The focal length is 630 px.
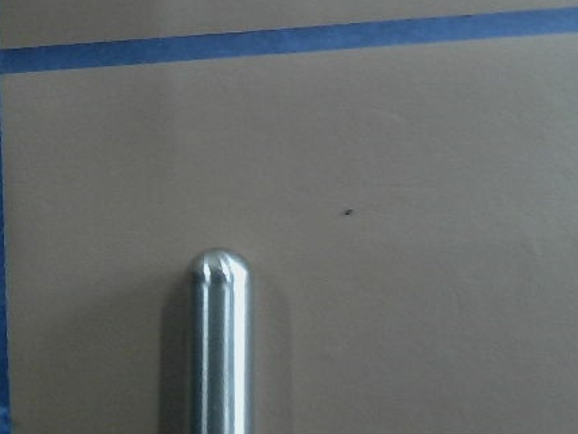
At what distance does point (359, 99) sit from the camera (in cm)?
23.5

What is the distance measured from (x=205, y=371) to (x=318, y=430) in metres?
0.048

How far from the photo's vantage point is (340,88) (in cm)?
23.5

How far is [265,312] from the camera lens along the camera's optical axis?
23.4 cm

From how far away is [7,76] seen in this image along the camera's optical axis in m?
0.238

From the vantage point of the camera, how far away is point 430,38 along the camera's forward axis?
0.772ft

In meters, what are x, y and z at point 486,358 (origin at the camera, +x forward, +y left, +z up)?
(0.232, -0.072, -0.051)

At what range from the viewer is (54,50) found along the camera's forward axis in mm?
237

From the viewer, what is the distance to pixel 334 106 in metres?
0.235

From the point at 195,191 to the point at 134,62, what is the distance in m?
0.055

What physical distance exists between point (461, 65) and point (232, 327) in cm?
12.8

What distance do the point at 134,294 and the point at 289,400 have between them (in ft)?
0.227

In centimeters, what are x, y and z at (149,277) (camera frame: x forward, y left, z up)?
(23.5, 5.2, -2.3)

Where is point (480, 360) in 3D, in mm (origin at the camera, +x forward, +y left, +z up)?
(232, -69, -52)

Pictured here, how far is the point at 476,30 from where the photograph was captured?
235mm

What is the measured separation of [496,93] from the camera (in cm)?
23.4

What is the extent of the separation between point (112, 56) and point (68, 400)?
0.130m

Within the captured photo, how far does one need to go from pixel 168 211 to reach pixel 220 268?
34 mm
